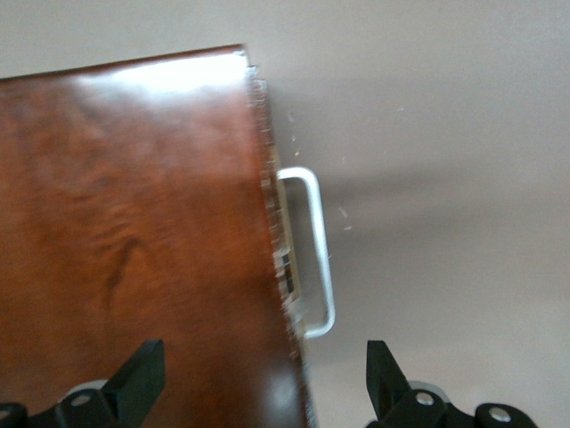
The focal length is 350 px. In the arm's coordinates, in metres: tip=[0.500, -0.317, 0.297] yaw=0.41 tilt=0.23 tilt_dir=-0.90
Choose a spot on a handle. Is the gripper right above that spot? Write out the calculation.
Handle: pixel (299, 173)
Spot straight below the gripper: (265, 263)
Gap right in the image ≈ 0.032 m
Gap up in the image ≈ 0.055 m
Image right, in the arm's axes = (cos(yaw), sin(yaw)) = (cos(0.41), sin(0.41)) = (0.917, 0.399)
Image up, in the arm's axes = (-sin(yaw), cos(yaw)) = (-0.399, 0.917)
Move = gap right × image right + gap up × image up = 0.032 × (0.917, 0.399) + 0.055 × (-0.399, 0.917) = (0.007, 0.063) m
New position = tip + move = (0.500, -0.317) + (0.007, 0.063) = (0.507, -0.254) m
Distance to move = √(0.007² + 0.063²) = 0.063 m
Lined up (within 0.02 m)? 0.063 ≥ 0.02, so no
